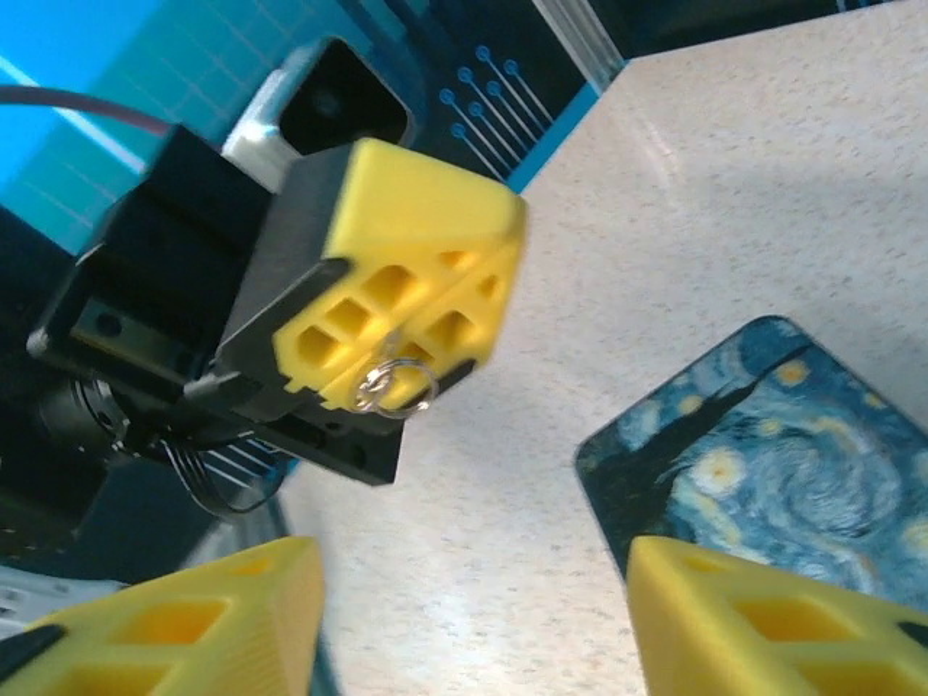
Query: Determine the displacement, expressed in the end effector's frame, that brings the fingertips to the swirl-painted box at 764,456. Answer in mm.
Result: 124 to the right, 71 down, 126 forward
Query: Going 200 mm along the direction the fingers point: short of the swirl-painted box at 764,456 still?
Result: no
